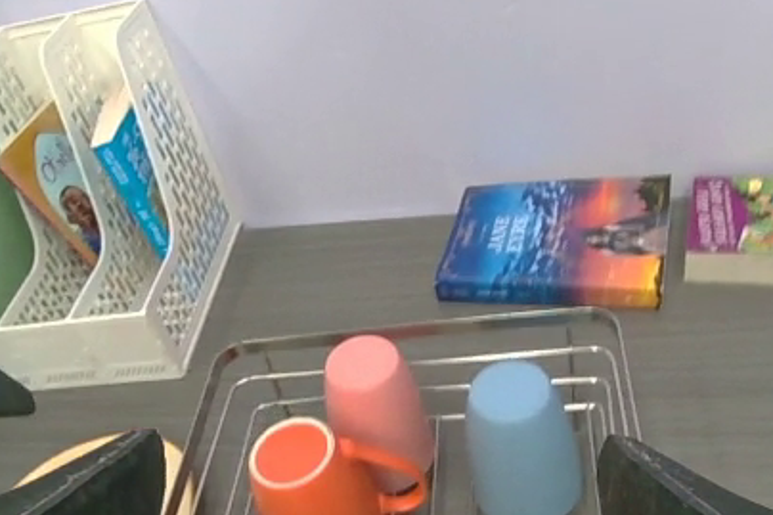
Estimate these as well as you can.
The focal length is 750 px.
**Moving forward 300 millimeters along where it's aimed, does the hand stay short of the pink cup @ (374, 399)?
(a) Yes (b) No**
b

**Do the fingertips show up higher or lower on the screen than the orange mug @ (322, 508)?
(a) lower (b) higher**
b

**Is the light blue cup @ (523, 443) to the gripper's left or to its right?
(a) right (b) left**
a

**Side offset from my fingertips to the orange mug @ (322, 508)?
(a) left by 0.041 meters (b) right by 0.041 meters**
a

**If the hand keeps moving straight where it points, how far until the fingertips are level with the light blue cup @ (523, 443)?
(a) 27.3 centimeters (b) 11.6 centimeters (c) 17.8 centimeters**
c

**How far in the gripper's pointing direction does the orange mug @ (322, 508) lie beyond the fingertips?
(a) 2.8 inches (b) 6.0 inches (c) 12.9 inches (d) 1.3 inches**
b

